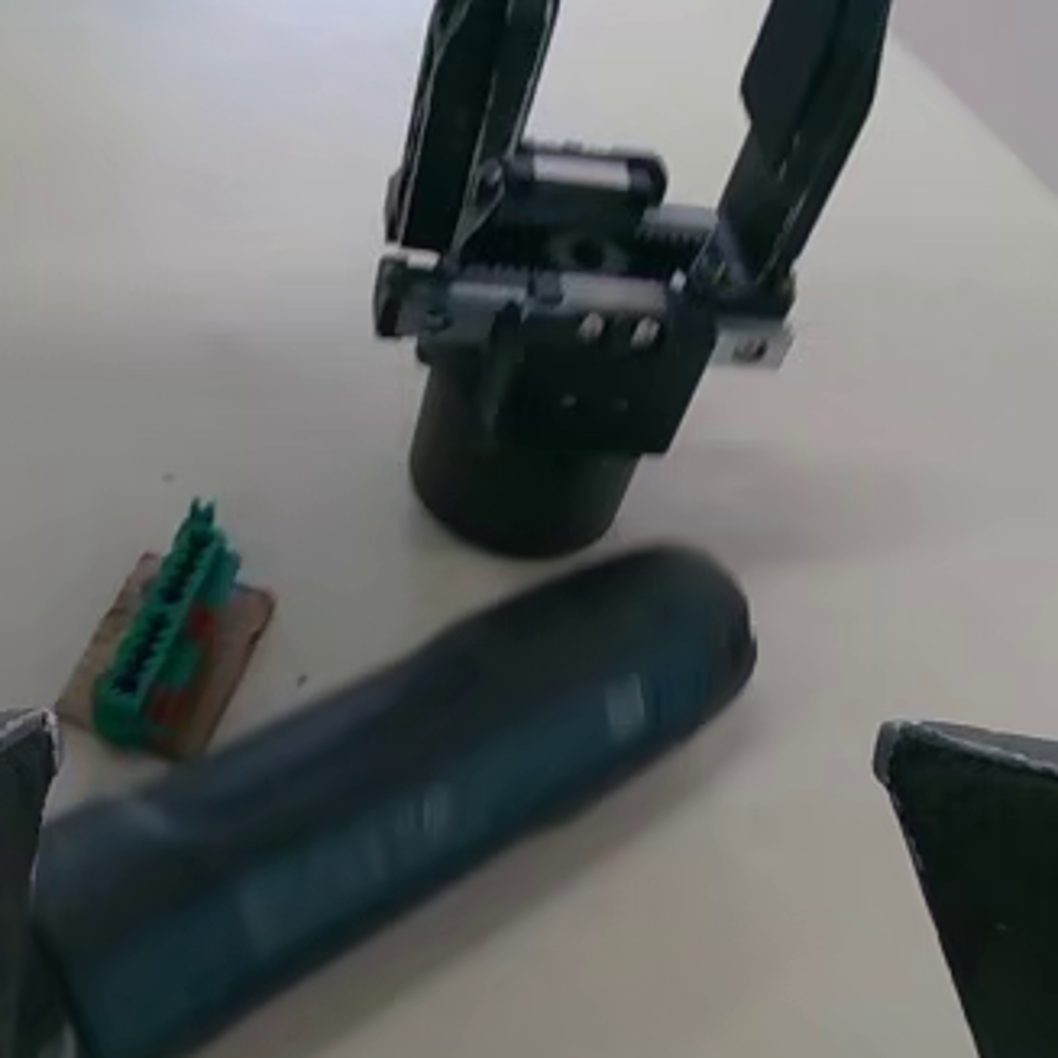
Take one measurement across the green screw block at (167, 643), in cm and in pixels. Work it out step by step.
Physical span ≈ 4.0 cm
Endpoints: (114, 742), (224, 540)
Span in the image = √((224 − 114)² + (742 − 540)²) = 230 px
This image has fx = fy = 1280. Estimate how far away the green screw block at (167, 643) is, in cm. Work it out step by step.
Distance from the camera = focal length × physical span ÷ span in the image = 1280 × 4.0 ÷ 230 = 22.3 cm
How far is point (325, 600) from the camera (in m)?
0.24
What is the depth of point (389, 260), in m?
0.22
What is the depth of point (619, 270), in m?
0.23
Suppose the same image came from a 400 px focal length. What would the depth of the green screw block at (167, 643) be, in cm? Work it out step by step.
Distance from the camera = focal length × physical span ÷ span in the image = 400 × 4.0 ÷ 230 = 7.0 cm
